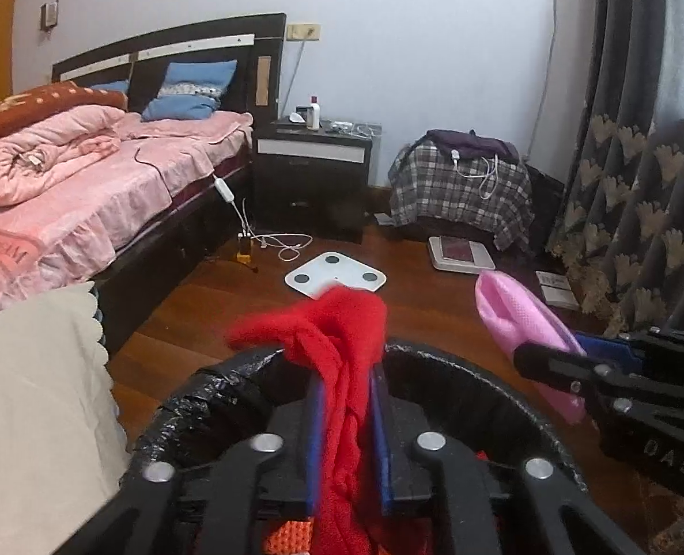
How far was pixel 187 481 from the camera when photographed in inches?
2.66

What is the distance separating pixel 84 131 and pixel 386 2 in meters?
1.391

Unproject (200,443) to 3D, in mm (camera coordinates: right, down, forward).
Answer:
(-104, 121, 223)

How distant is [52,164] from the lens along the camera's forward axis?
82.8 centimetres

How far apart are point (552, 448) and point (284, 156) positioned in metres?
1.373

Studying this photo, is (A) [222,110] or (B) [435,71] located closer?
(B) [435,71]

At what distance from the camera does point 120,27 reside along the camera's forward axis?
1443mm

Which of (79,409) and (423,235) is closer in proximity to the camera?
(79,409)

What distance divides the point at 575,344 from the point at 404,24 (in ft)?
5.511

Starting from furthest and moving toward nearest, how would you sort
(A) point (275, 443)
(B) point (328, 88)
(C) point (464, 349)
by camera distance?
1. (B) point (328, 88)
2. (C) point (464, 349)
3. (A) point (275, 443)

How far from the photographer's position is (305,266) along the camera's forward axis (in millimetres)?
1338

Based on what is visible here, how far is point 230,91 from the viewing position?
1.505m

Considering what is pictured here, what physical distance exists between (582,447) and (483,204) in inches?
40.88

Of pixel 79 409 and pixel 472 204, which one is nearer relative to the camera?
pixel 79 409

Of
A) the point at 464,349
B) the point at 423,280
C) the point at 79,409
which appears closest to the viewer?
the point at 79,409

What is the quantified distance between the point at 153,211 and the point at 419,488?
3.809ft

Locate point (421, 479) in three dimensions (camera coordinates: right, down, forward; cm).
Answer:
(1.8, 4.5, 6.8)

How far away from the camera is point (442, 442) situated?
0.246 feet

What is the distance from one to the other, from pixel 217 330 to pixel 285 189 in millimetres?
695

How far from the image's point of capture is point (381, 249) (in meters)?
1.499

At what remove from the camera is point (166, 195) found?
3.456 feet

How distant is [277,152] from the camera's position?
137.0cm

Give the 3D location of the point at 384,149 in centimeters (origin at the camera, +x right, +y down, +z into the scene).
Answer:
(20.7, -62.2, 163.7)
